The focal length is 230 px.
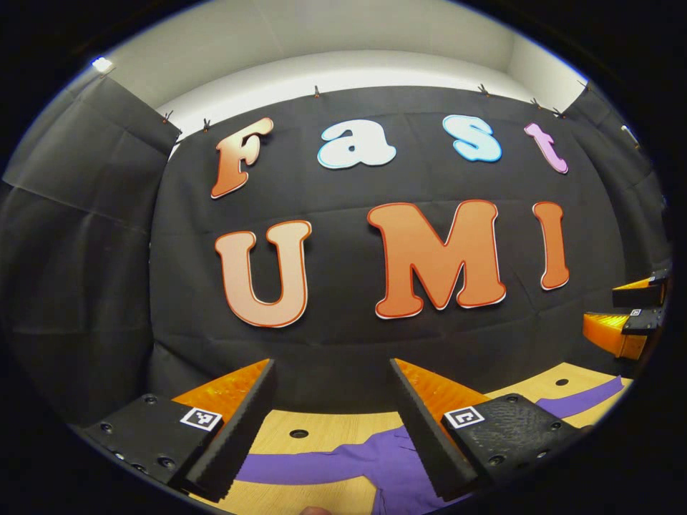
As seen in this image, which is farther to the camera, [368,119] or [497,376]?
[368,119]

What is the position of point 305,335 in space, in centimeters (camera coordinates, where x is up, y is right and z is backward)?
(-24.9, -10.3, -60.0)

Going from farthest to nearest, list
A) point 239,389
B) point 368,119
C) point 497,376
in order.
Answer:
point 368,119 → point 497,376 → point 239,389

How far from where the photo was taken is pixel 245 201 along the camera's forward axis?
0.675 meters

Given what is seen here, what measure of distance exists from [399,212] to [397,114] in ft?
1.463

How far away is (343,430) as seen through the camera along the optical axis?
514 millimetres

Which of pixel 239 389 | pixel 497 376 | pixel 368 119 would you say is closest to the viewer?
pixel 239 389

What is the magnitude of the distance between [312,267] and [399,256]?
0.234 meters

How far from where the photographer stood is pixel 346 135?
0.685m

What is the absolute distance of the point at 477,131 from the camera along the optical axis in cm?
59.0

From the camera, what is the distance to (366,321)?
58.1 cm

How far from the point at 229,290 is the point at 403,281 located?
1.673 ft

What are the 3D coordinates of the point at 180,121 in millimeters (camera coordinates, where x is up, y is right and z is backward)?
(871, -874, -803)

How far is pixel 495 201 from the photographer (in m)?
0.553

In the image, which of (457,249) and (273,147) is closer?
(457,249)

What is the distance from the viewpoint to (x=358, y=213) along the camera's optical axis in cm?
61.6

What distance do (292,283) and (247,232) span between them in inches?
9.03

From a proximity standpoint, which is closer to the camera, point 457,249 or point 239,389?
point 239,389

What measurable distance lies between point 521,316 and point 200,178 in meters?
1.223

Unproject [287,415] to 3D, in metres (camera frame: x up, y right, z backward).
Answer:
(-0.624, -0.185, -0.601)

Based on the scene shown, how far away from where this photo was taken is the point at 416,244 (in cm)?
57.2

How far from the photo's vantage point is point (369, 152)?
0.648m

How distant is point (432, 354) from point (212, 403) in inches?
24.67
